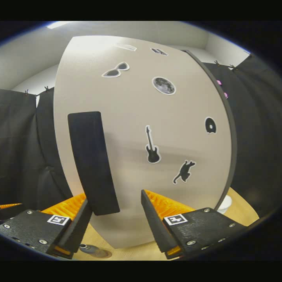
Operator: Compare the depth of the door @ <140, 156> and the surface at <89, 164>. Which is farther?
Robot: The door @ <140, 156>
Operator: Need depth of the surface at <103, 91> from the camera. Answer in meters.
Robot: 0.147 m
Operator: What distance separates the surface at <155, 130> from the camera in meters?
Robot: 0.167 m
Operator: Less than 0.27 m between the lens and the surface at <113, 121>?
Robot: Yes
